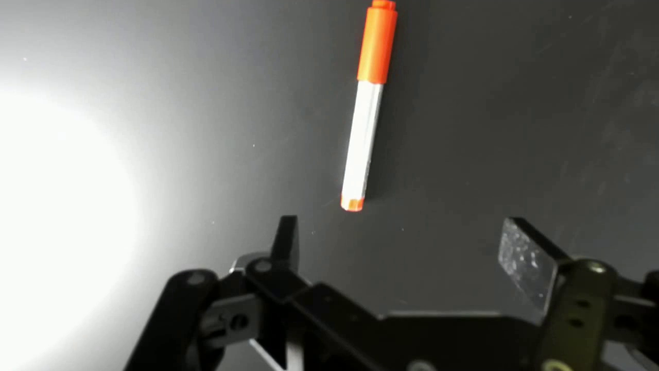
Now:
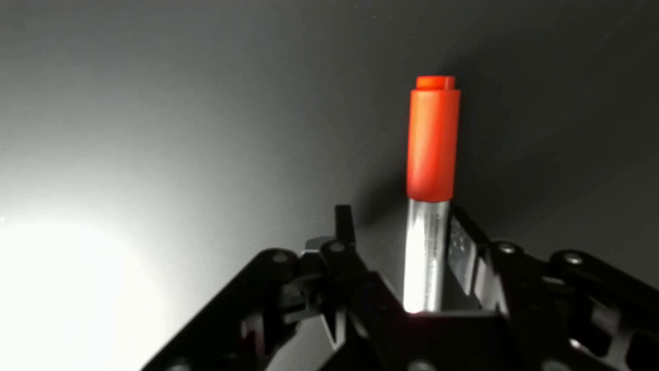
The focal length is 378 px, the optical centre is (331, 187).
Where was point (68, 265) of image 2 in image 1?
[76, 101]
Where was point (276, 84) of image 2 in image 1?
out of view
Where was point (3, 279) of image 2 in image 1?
[19, 108]
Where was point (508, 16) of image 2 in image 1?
out of view
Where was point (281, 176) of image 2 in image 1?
[246, 52]
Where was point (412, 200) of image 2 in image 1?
moved
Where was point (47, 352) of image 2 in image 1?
[51, 170]
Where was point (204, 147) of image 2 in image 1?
[192, 22]
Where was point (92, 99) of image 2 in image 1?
out of view
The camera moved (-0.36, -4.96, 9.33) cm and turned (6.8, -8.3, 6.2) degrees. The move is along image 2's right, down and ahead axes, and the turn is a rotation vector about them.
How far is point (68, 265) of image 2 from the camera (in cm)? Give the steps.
Same point in image 1: (76, 101)
Lens distortion: small
Without the rotation = (76, 101) rotated by (-6.8, 8.3, -6.2) degrees = (147, 175)
Parallax in y = 175 − 265 = -90 px
Pixels from centre = 175 − 187 = -12 px
Depth = (focal length × move down − pixels from centre × move ahead) ÷ parallax = (378 × (-4.96) − (-12) × 9.33) ÷ (-90) = (-1874.88 − (-111.96)) ÷ (-90) = -1762.92 ÷ (-90) = 19.6 cm
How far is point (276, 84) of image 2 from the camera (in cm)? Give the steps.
Same point in image 1: out of view, so can't triangulate
Estimated depth ≈ 16.3 cm
